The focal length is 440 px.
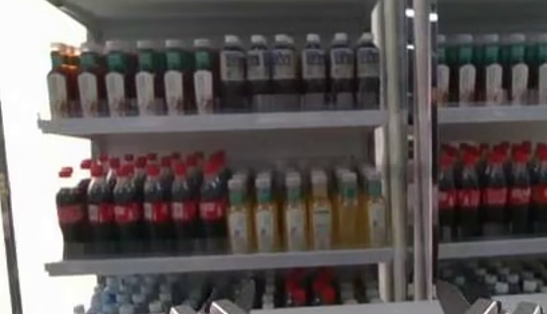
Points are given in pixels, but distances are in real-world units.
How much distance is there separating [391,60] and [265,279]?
2.455 ft

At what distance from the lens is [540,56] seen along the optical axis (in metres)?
1.144

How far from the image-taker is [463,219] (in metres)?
1.130

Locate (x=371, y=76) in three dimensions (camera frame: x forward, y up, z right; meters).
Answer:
(1.159, 0.211, 0.259)

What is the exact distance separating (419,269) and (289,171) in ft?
1.570

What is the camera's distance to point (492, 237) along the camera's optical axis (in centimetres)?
112.9

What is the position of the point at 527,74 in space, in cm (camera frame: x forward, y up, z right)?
(113.3, 22.4, 68.3)

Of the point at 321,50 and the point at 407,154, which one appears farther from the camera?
the point at 321,50

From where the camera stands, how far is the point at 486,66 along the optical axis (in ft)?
3.782

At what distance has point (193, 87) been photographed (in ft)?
3.880

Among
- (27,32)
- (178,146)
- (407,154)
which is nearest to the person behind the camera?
(407,154)

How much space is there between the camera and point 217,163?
4.060 ft

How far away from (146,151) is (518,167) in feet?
3.734

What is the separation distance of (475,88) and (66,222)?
3.718ft

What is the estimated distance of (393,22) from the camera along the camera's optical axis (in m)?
1.239

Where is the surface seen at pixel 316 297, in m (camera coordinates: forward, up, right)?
(1.183, -0.384, 0.118)

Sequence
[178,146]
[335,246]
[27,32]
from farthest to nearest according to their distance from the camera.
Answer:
[27,32], [178,146], [335,246]

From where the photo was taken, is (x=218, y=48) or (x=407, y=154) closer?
(x=407, y=154)

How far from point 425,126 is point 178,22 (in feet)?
2.928

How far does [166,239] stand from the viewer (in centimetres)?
116.4

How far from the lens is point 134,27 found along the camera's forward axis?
4.929 ft

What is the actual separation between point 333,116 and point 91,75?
622 mm

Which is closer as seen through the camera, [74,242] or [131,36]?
[74,242]
